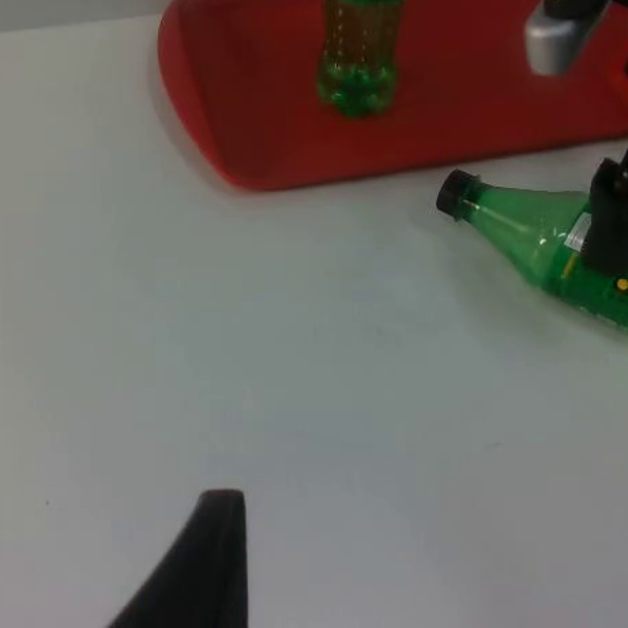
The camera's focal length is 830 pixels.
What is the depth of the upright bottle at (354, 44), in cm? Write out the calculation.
Actual size ≈ 5.1 cm
Endpoints: (323, 42), (393, 47)
Size in the image = √((393 − 323)² + (47 − 42)²) = 70 px
Distance from the camera = focal length × actual size ÷ size in the image = 830 × 5.1 ÷ 70 = 60.5 cm
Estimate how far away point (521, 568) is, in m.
0.414
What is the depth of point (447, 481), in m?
0.444
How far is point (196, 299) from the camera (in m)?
0.524
